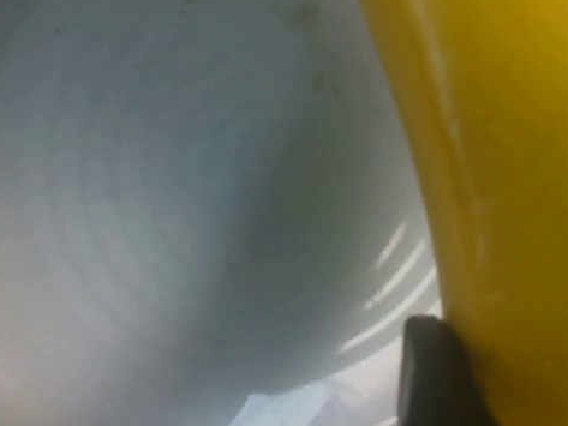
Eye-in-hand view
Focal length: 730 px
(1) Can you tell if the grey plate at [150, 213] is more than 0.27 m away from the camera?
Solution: No
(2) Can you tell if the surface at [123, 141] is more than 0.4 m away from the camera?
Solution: No
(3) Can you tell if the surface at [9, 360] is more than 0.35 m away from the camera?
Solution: No
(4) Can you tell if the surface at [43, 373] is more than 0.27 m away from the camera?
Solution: No
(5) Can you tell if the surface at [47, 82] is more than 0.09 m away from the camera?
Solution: Yes
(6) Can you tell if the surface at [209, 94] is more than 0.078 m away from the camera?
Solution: Yes
